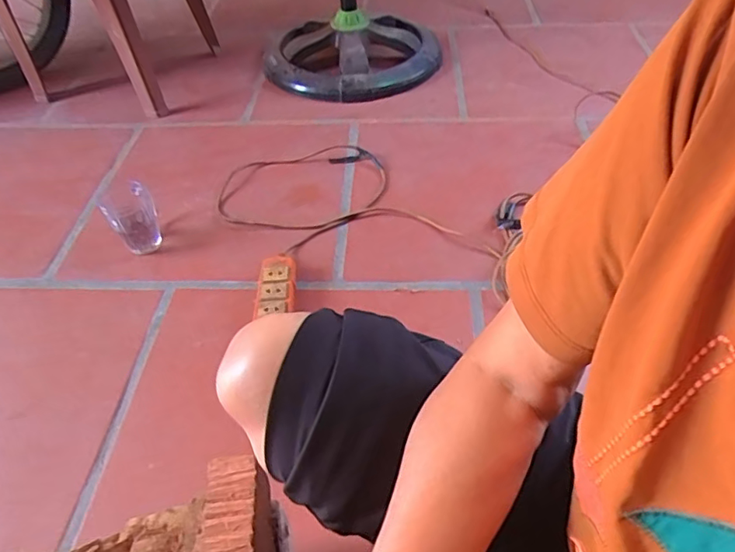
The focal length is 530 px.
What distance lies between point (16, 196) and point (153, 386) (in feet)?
2.257

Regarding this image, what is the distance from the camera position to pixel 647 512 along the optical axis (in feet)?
0.866

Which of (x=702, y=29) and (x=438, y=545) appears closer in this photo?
(x=702, y=29)

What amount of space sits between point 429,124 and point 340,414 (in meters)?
1.001

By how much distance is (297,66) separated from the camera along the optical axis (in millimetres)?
1367

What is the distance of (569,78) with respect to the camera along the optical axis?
52.97 inches

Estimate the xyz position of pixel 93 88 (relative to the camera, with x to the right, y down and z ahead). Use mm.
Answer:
(-748, -513, 1452)

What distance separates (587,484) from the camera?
0.970 ft

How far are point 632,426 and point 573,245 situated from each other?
9.3 cm

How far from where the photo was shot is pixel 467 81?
1348 mm

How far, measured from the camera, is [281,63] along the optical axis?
4.466ft

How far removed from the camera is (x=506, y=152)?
1.147m

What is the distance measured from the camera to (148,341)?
839 millimetres

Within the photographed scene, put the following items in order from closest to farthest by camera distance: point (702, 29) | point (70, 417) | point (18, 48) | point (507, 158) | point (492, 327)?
point (702, 29)
point (492, 327)
point (70, 417)
point (507, 158)
point (18, 48)

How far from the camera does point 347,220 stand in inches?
39.61

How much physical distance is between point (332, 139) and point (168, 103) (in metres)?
0.455

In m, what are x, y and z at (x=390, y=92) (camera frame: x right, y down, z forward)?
(0.057, -0.455, 1.321)

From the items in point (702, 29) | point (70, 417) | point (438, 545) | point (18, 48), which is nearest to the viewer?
point (702, 29)

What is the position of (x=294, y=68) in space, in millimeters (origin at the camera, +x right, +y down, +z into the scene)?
(-186, -531, 1363)

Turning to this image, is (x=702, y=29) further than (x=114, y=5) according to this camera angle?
No

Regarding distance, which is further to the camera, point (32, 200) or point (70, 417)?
point (32, 200)

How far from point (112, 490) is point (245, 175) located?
0.664 metres

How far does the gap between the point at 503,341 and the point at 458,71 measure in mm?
1182
